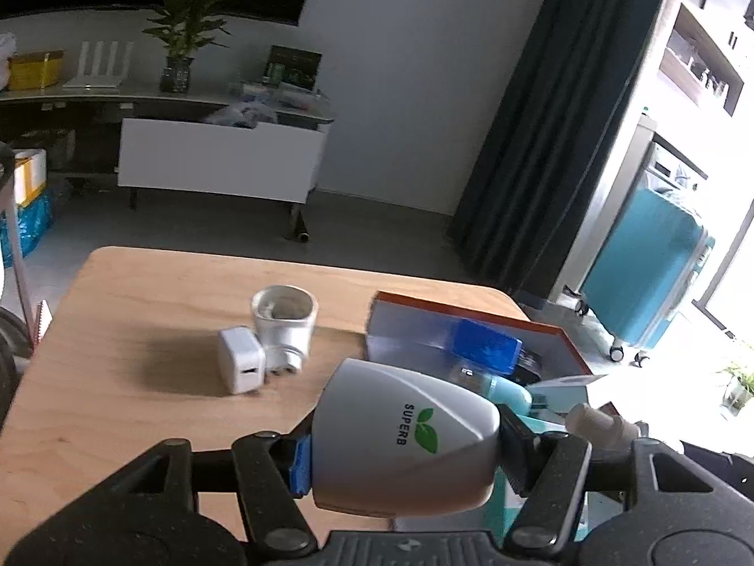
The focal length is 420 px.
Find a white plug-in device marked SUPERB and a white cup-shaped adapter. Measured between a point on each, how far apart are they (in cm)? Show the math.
White plug-in device marked SUPERB: pixel (409, 441), depth ≈ 11.5 cm
White cup-shaped adapter: pixel (284, 324), depth ≈ 31.8 cm
Offset in the image plane ≈ 10.5 cm
Depth offset = 31.8 - 11.5 = 20.3 cm
Total distance = sqrt(offset in the image plane^2 + depth offset^2) = sqrt(10.5^2 + 20.3^2) = 22.9 cm
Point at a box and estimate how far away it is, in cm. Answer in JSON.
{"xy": [415, 329], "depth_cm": 42.7}
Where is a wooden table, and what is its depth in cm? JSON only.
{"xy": [135, 385], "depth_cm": 27.0}
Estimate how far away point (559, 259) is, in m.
1.401
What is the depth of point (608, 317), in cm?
149.1
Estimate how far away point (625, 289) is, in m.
1.423
